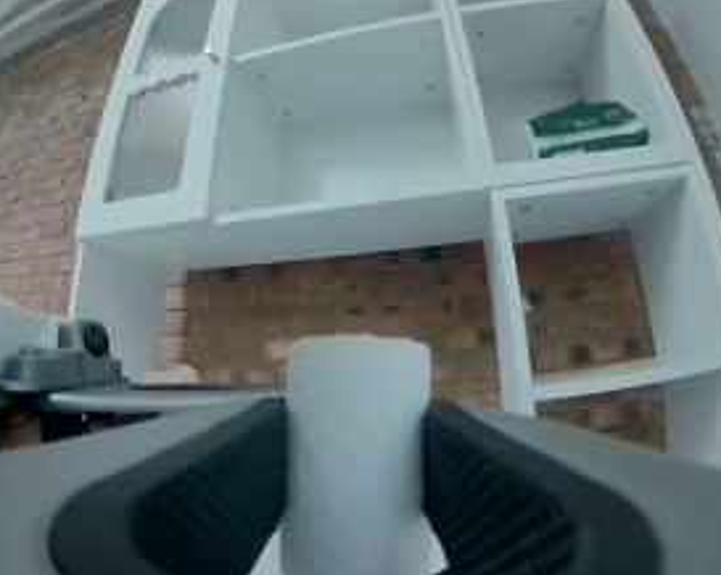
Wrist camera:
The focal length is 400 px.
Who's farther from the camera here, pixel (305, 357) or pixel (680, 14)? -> pixel (680, 14)
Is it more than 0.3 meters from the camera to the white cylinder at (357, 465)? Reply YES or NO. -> NO
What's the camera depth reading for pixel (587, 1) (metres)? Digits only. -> 0.519
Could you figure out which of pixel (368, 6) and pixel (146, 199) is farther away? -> pixel (368, 6)
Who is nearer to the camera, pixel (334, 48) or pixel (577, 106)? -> pixel (577, 106)
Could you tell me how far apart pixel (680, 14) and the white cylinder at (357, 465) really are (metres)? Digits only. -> 1.277
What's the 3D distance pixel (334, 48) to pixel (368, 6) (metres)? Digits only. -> 0.356
